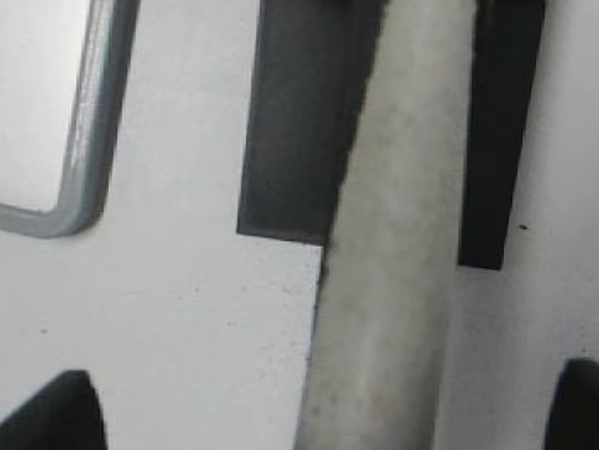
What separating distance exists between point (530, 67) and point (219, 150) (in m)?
0.092

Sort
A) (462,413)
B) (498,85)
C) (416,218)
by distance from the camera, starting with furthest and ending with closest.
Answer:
(462,413)
(498,85)
(416,218)

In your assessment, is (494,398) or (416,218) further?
(494,398)

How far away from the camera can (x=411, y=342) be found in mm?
99

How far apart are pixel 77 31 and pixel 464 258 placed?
0.419 feet

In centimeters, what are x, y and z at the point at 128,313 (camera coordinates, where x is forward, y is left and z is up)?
(25.7, 5.2, -2.7)

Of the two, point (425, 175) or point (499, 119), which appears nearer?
point (425, 175)

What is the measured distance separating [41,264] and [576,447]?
0.619 feet

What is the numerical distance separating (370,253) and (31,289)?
0.599 feet

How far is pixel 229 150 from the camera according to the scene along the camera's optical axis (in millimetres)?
247

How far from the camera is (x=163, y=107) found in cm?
24.6

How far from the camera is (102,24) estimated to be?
0.782 feet

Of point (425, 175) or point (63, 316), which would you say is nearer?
point (425, 175)

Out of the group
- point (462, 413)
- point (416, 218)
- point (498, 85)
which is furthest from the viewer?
point (462, 413)

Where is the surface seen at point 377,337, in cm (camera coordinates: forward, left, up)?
(9.8, -0.9, -1.3)

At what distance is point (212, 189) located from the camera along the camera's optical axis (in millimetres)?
249

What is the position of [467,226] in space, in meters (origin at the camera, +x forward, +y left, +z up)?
(0.242, -0.049, 0.000)

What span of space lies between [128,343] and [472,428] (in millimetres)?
110

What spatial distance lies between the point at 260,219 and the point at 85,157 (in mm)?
53

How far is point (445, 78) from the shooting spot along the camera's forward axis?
101 mm

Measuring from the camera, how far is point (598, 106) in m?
0.236

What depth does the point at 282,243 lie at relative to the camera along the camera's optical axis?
0.250 meters

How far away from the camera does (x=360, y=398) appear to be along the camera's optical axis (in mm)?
98
